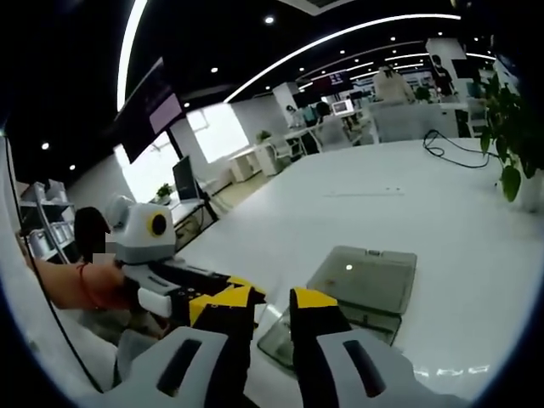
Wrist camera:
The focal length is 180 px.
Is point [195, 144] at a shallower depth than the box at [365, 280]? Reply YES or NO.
NO

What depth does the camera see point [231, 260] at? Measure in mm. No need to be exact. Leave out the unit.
491

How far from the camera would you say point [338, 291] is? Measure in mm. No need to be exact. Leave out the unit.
242

